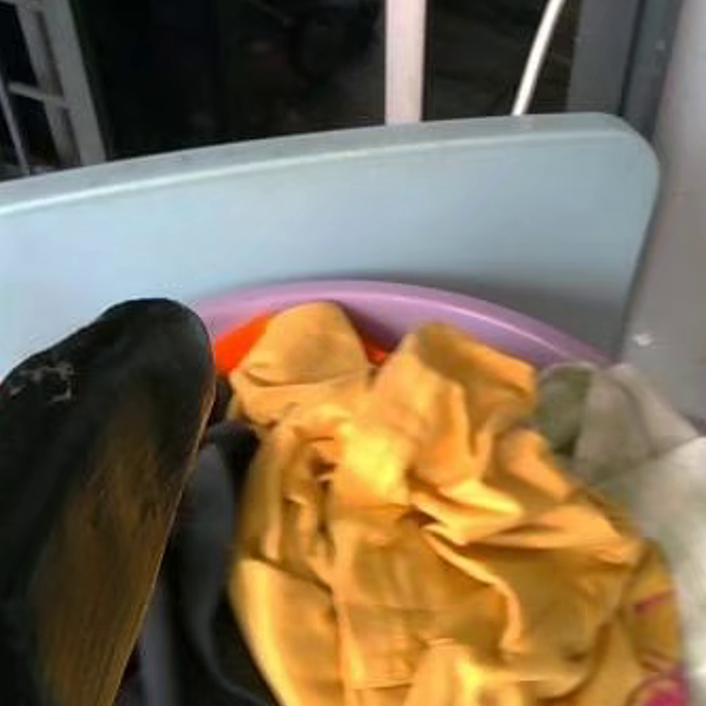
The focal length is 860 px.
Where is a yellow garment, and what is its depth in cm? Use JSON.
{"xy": [440, 601], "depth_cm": 25.8}
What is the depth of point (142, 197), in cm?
40.3
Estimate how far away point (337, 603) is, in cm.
25.8
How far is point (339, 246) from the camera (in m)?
0.448
